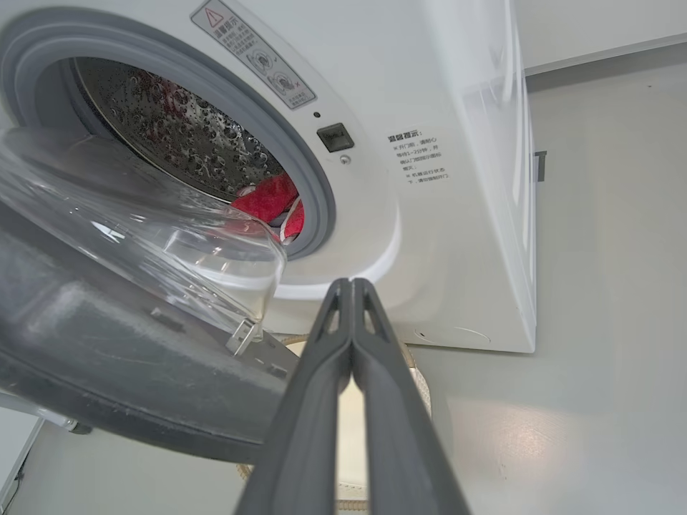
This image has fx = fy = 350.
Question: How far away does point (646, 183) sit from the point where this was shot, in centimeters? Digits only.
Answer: 63.0

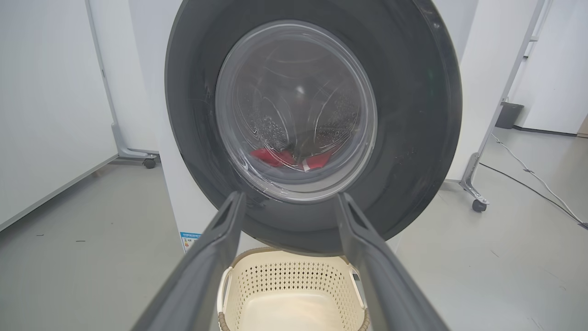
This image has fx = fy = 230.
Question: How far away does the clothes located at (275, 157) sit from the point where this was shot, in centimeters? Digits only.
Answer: 54.8

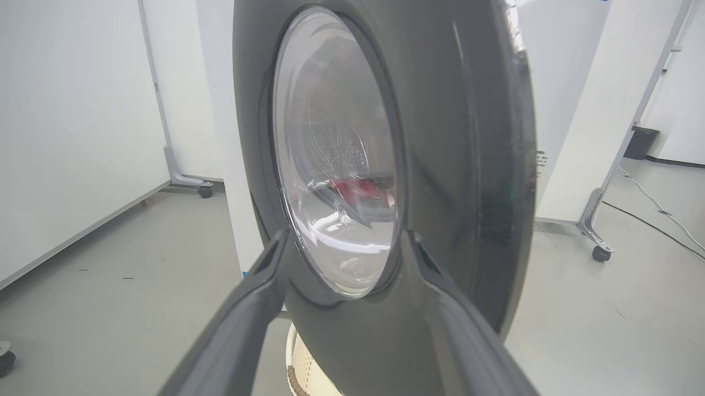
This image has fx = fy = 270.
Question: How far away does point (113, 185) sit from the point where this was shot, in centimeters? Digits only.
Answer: 92.6

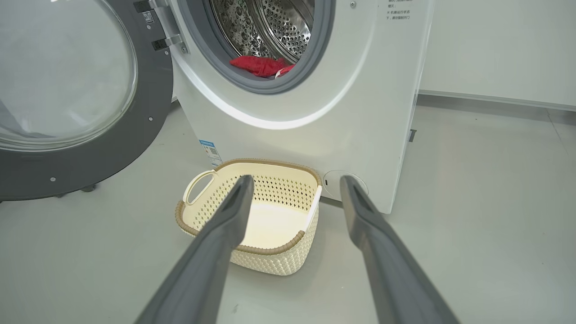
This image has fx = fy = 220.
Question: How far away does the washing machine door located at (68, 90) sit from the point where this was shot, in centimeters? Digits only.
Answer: 36.9

